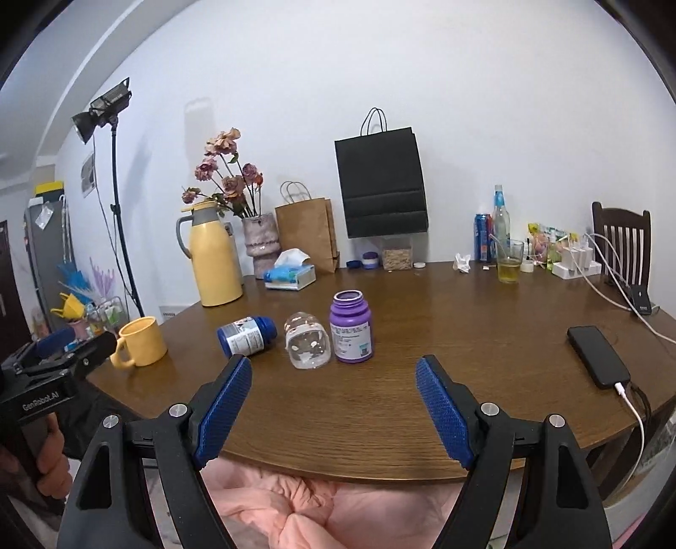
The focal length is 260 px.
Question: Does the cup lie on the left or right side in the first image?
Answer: left

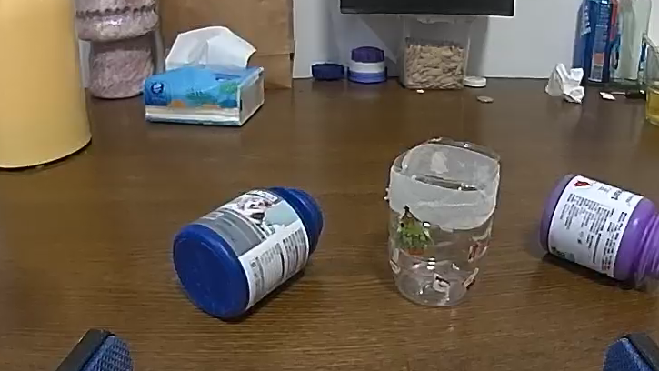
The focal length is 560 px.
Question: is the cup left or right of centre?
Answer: right

